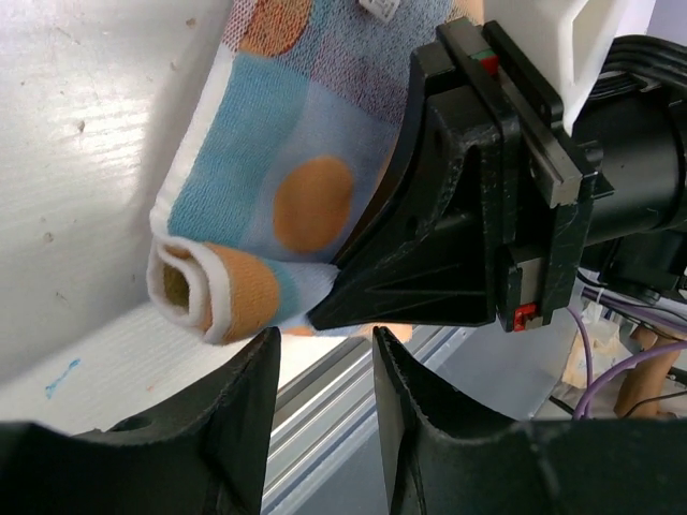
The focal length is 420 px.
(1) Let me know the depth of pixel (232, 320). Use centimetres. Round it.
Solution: Approximately 14 cm.
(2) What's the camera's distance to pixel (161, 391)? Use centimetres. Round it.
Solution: Approximately 18 cm.
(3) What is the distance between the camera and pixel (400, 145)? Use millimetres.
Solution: Approximately 156 mm.
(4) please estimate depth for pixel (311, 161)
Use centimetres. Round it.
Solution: Approximately 19 cm.
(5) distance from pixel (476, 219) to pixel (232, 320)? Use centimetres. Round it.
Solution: Approximately 9 cm.
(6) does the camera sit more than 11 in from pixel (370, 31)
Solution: No.
